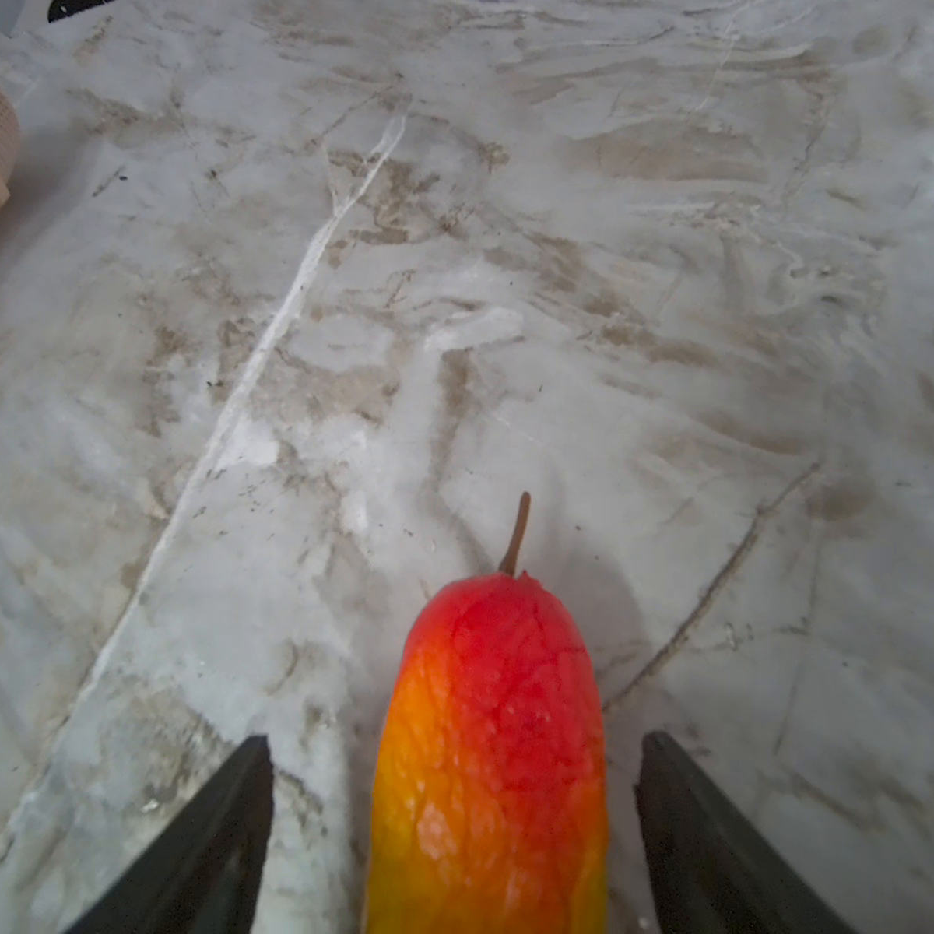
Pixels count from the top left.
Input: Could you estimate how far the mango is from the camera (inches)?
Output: Approximately 3.3 inches.
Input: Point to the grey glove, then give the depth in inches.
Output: I can't tell, because I don't see any grey glove.
